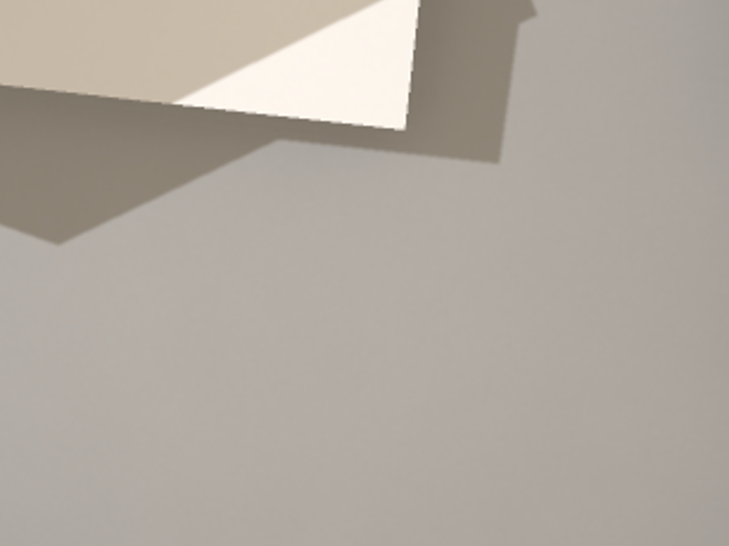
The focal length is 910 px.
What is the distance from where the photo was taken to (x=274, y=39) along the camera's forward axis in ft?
0.312

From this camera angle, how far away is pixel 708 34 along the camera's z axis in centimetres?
9.9

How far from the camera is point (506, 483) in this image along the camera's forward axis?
0.106m

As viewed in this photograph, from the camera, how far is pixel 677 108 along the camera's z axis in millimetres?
100

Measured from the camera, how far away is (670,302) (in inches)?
4.04
